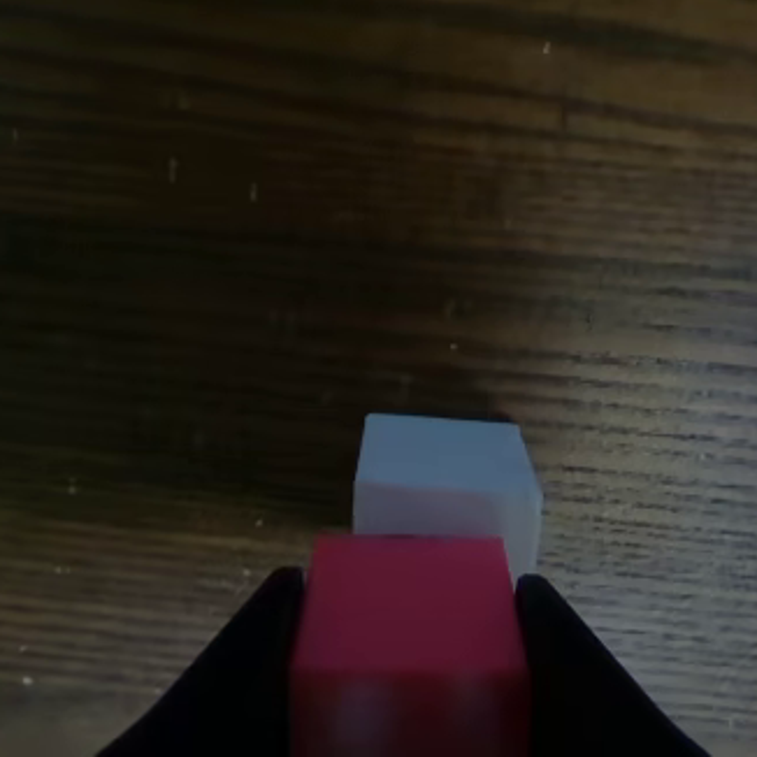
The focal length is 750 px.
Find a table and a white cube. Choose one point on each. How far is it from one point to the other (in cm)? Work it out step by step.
Table: at (22, 270), depth ≈ 12.2 cm
White cube: at (447, 479), depth ≈ 10.5 cm
Gap in the image plane ≈ 7.5 cm
Depth gap = 12.2 - 10.5 = 1.7 cm
Distance = √(gap in the image plane² + depth gap²) = √(7.5² + 1.7²) = 7.7 cm
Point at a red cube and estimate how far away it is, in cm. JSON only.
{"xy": [405, 604], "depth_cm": 8.6}
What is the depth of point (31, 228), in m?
0.120
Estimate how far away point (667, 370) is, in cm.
12.4
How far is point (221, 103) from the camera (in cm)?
11.5
